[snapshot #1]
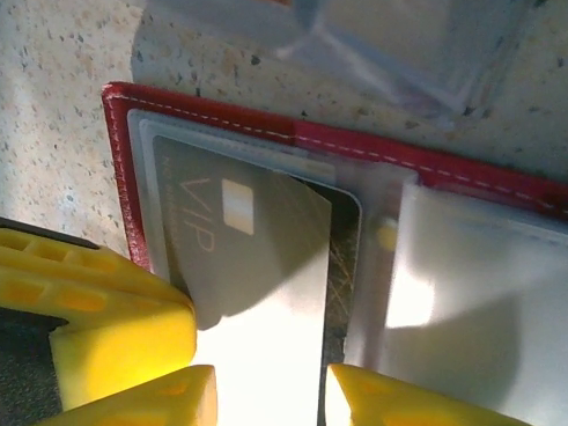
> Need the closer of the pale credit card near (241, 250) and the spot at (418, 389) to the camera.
The spot at (418, 389)
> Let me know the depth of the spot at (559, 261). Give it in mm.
62 millimeters
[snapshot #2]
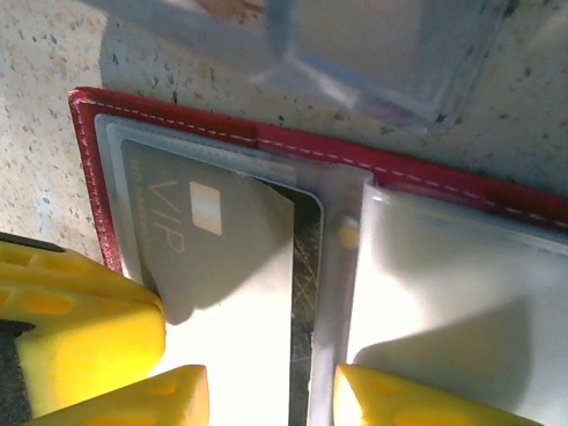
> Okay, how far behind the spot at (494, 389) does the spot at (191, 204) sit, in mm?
25 millimeters
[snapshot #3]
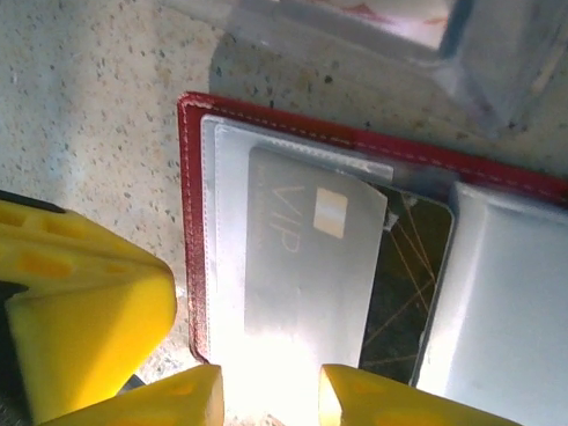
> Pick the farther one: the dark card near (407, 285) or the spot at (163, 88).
The spot at (163, 88)
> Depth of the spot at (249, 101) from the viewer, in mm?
125 millimeters
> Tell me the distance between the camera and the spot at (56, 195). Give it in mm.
229 millimeters
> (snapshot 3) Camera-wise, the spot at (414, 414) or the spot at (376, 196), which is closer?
The spot at (414, 414)
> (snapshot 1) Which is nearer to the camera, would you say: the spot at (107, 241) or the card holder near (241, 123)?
The card holder near (241, 123)
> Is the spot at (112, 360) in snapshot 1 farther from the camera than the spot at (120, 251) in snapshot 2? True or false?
False
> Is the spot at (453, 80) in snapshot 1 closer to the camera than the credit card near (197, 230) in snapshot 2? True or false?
True
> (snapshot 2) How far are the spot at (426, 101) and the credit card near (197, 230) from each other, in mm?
56 millimeters
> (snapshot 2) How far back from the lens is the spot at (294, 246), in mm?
88 millimeters
